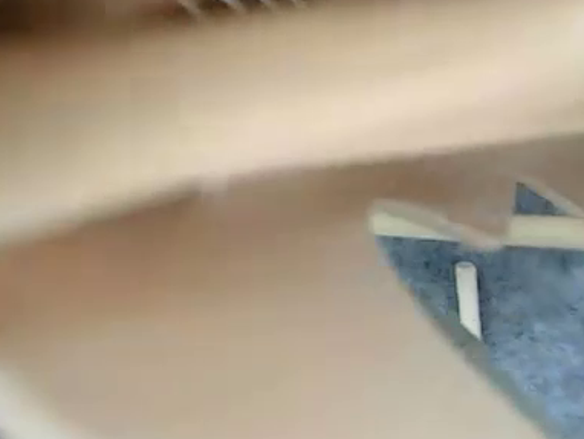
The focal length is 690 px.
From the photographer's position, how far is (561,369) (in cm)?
23.0

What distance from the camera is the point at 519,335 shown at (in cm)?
22.4

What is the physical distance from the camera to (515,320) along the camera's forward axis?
0.22 metres

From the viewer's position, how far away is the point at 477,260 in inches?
8.40

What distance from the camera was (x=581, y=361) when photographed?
9.01 inches
